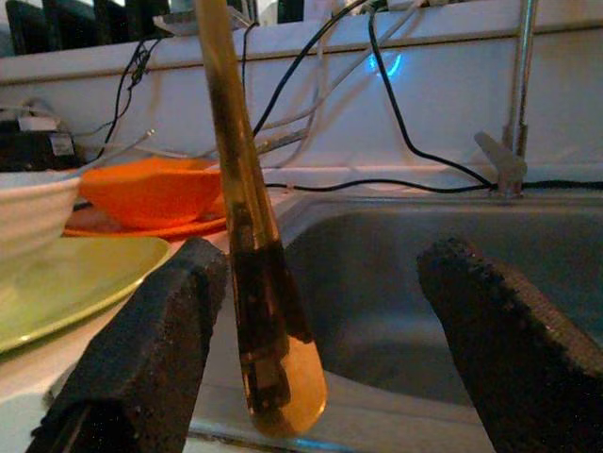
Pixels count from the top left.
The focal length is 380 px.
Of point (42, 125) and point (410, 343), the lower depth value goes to point (410, 343).
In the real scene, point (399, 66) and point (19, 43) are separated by 654 mm, point to point.
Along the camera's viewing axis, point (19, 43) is 659 mm out.
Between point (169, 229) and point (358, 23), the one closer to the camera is point (169, 229).
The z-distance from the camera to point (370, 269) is 455 mm.
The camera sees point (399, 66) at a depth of 490 mm.
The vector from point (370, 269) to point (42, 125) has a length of 554 mm.
